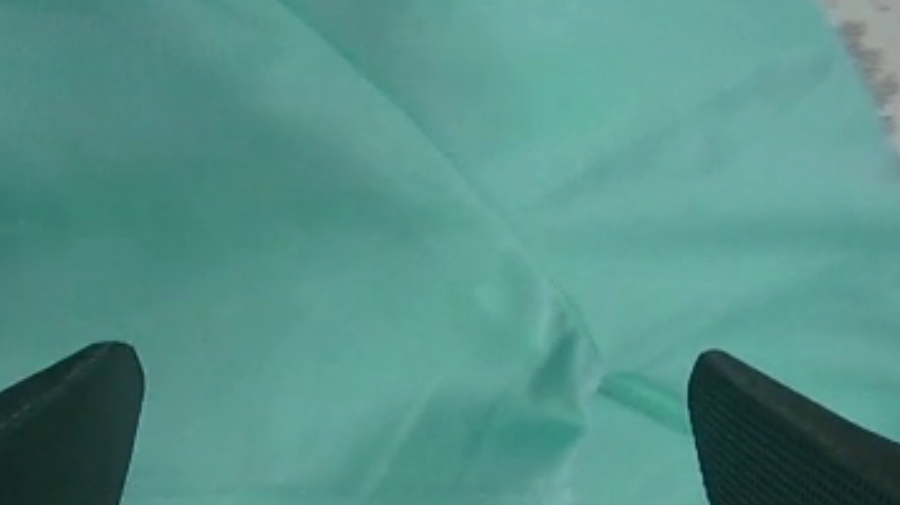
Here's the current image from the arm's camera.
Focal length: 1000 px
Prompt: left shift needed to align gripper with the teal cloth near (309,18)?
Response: yes

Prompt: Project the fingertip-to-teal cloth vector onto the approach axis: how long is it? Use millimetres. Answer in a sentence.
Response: The forward distance from the fingertips along the gripper's pointing direction to the teal cloth is 68 millimeters.

